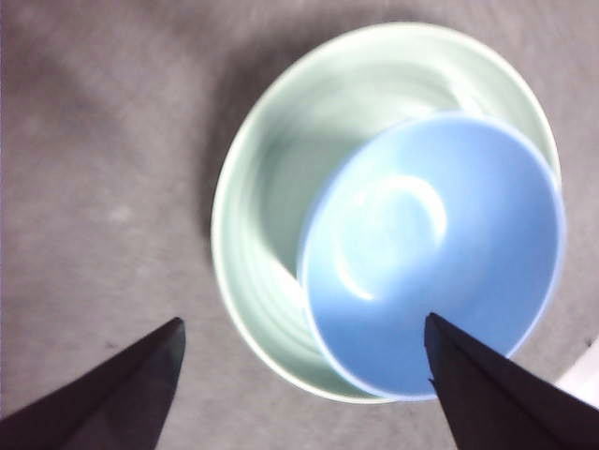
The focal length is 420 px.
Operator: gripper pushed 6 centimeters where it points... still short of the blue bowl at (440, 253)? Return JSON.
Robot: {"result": true}
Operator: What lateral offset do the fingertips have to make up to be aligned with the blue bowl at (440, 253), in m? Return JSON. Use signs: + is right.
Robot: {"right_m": 0.080}
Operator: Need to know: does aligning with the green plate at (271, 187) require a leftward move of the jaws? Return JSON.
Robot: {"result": true}
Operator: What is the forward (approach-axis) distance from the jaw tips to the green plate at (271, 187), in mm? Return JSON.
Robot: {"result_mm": 109}
